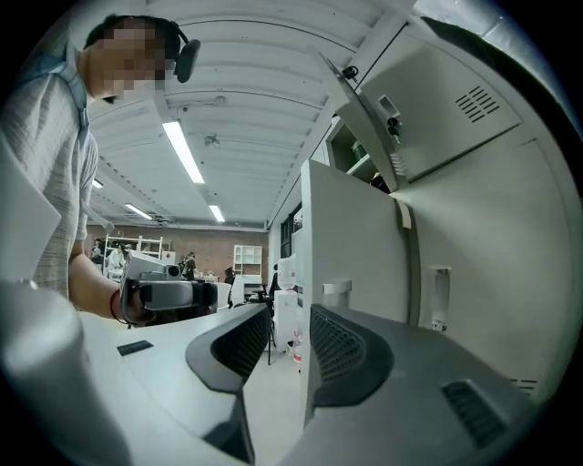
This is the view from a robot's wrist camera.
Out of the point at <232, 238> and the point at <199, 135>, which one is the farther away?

The point at <232, 238>.

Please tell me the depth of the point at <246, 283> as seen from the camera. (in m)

4.18 m.

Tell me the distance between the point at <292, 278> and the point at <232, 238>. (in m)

2.85 m.

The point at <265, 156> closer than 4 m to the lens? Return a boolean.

True

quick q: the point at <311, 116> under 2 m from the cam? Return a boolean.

True

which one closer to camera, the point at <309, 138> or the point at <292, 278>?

The point at <309, 138>.

